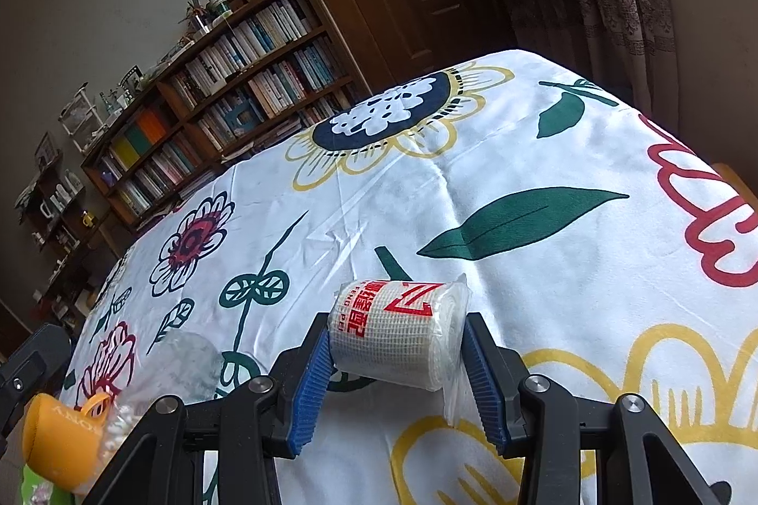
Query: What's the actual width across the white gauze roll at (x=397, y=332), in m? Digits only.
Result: 0.045
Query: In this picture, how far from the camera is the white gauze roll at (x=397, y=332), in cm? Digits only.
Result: 9.8
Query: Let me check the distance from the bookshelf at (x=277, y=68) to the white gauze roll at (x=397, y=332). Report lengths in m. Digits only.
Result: 1.498
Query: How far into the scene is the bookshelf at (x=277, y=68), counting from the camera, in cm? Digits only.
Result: 127.0
